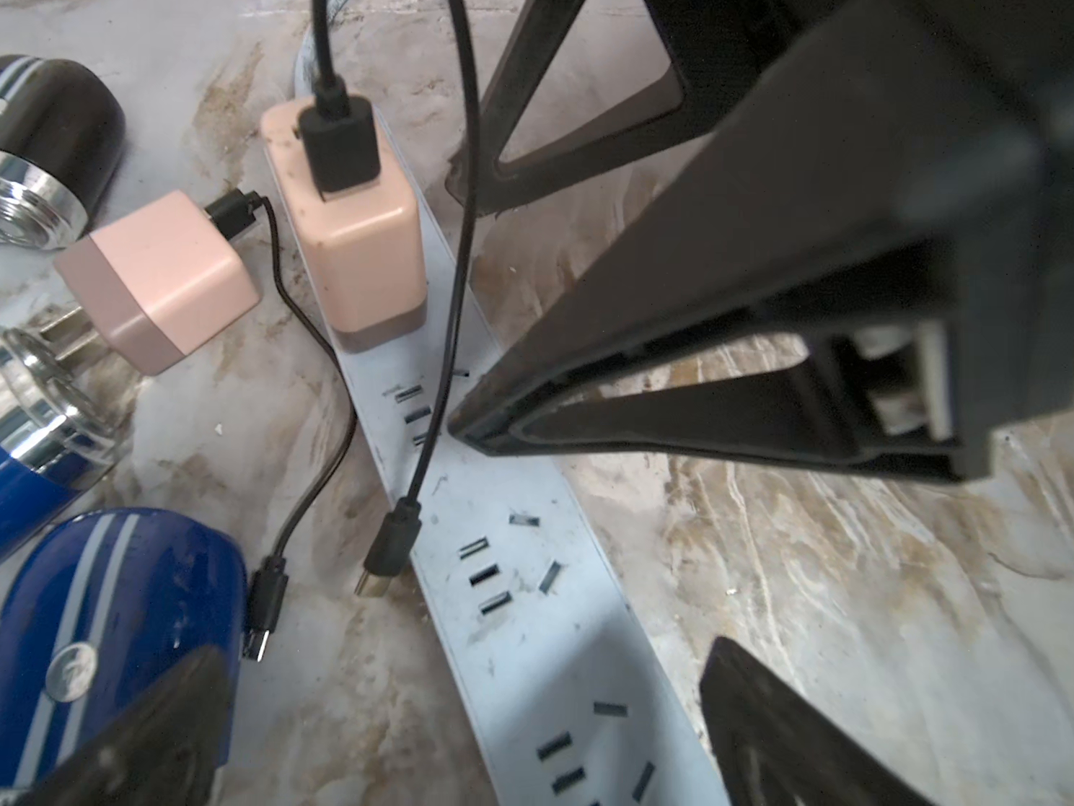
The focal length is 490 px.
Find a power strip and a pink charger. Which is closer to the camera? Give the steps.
Power strip: pixel (576, 713), depth ≈ 10.3 cm
Pink charger: pixel (158, 281), depth ≈ 14.7 cm
Compare the depths: 10.3 < 14.7
Closer: power strip
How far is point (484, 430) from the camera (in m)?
0.095
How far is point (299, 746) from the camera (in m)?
0.125
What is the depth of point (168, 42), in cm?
23.0
